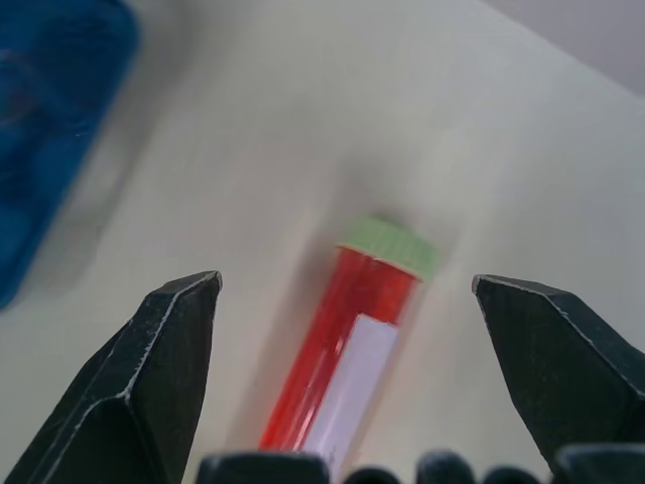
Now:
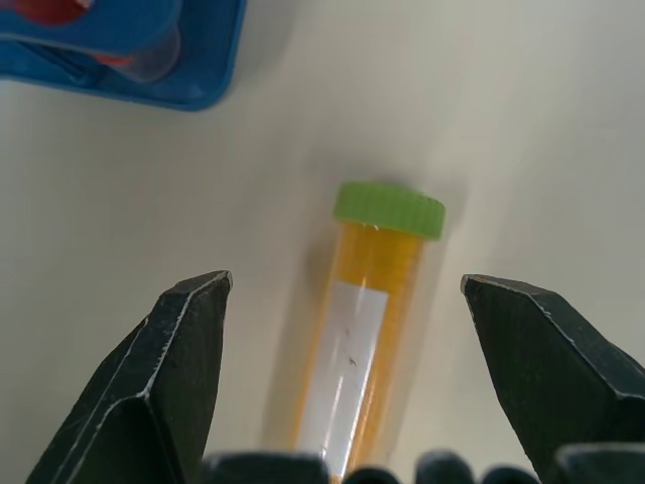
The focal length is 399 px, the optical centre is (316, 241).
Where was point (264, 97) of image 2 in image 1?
[38, 310]
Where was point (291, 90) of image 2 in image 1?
[68, 309]
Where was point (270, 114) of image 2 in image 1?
[40, 329]
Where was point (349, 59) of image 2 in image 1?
[132, 292]
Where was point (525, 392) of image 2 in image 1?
on the gripper
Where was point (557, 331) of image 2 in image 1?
on the gripper
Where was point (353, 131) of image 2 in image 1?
hidden
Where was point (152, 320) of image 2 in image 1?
on the gripper
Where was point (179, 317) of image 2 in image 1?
on the gripper
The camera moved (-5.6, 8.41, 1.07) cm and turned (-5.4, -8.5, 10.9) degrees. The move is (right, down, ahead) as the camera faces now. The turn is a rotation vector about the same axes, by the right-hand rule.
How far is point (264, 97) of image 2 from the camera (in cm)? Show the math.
Same point in image 1: (38, 310)
Lens distortion: small
Without the rotation = (38, 310) rotated by (5.4, 8.5, -10.9) degrees = (134, 309)
Parallax in y = 309 − 97 = 212 px
Pixels from centre = 309 − 241 = 68 px
Depth = (focal length × move down − pixels from centre × move ahead) / parallax = (399 × 8.41 − 68 × 1.07) / 212 = (3355.59 − 72.76) / 212 = 3282.83 / 212 = 15.5 cm
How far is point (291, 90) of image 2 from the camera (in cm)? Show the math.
Same point in image 1: (68, 309)
Lens distortion: small
Without the rotation = (68, 309) rotated by (5.4, 8.5, -10.9) degrees = (158, 304)
Parallax in y = 304 − 90 = 214 px
Pixels from centre = 304 − 241 = 63 px
Depth = (focal length × move down − pixels from centre × move ahead) / parallax = (399 × 8.41 − 63 × 1.07) / 214 = (3355.59 − 67.41) / 214 = 3288.18 / 214 = 15.4 cm
